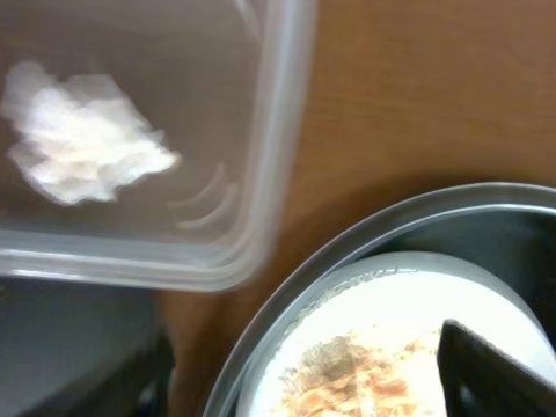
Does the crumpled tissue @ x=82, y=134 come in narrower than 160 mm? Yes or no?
Yes

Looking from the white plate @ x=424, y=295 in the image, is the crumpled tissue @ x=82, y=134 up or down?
Up

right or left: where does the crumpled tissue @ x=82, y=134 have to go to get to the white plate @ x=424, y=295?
Right

